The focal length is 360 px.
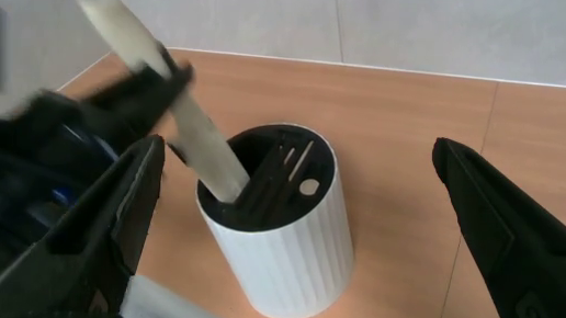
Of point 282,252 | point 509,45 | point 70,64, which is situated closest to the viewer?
point 282,252

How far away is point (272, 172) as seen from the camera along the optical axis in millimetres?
380

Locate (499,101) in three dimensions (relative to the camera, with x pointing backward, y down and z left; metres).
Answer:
(-0.688, -0.110, -0.413)

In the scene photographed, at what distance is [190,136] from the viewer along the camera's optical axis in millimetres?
306

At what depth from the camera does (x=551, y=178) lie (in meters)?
0.547

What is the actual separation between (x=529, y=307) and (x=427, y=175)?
21.29 inches

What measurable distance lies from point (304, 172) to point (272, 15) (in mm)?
599

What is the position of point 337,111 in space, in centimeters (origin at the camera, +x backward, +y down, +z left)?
(-76.1, -10.1, -11.4)

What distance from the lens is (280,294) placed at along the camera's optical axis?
1.321 feet

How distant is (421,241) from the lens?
1.681 ft

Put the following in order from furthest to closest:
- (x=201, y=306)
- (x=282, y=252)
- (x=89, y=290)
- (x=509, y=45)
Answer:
(x=509, y=45)
(x=201, y=306)
(x=282, y=252)
(x=89, y=290)

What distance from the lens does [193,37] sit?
1.037m

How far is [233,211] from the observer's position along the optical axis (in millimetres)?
351

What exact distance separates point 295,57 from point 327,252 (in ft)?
2.098

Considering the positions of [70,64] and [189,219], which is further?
[70,64]

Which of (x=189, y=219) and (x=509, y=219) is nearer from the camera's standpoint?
(x=509, y=219)

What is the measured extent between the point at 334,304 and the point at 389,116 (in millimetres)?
392

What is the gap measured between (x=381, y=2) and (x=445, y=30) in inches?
5.33

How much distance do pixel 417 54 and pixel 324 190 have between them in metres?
0.532

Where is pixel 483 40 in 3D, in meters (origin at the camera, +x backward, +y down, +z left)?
(-0.673, -0.223, -0.374)

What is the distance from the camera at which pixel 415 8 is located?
27.11 inches

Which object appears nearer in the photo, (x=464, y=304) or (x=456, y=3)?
(x=464, y=304)

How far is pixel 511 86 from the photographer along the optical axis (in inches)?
28.07
